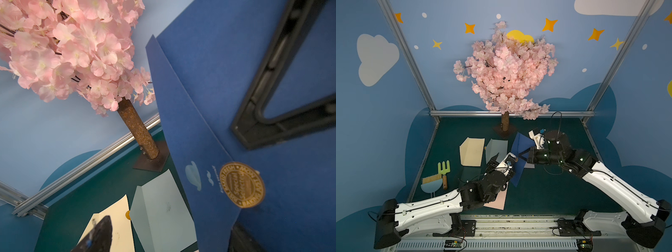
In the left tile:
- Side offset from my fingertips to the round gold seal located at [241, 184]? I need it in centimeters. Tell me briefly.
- Close to 3.7cm to the right.
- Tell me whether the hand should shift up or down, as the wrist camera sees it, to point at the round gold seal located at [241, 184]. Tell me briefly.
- Shift up.
